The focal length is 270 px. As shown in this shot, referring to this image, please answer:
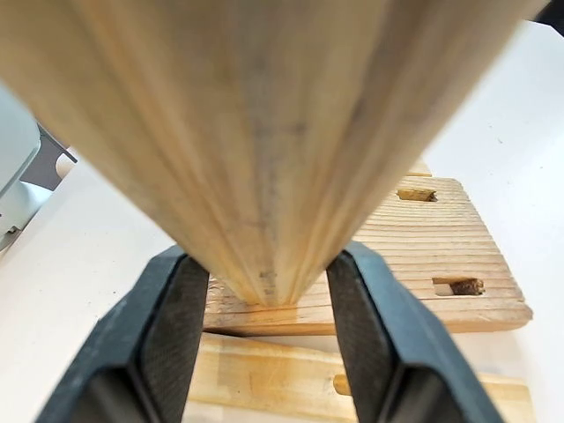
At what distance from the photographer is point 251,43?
30 mm

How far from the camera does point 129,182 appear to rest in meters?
0.05

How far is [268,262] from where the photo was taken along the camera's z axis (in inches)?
2.80

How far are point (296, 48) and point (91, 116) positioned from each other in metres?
0.03

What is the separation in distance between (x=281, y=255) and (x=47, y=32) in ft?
0.18

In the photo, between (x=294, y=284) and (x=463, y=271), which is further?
(x=463, y=271)

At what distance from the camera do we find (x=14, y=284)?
0.608 ft

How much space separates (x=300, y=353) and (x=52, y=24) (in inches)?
5.70

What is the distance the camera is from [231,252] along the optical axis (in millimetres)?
67

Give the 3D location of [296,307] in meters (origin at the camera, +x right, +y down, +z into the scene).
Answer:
(0.010, 0.042, 0.139)

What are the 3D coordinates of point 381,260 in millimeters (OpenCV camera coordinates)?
(28, 9, 72)

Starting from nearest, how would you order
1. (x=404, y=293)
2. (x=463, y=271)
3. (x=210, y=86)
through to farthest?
(x=210, y=86) < (x=404, y=293) < (x=463, y=271)

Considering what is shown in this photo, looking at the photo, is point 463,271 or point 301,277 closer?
point 301,277

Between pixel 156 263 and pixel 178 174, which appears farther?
pixel 156 263

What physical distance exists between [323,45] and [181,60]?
0.02 metres

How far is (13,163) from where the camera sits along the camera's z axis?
0.20 metres

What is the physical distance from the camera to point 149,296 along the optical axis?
6.3cm

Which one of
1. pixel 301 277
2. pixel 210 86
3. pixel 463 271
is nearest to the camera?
pixel 210 86

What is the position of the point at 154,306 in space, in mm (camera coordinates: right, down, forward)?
(-28, 18, 62)

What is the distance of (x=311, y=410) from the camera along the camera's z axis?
12.8 centimetres

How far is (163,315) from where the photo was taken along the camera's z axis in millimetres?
62

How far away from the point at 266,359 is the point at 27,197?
0.776 ft
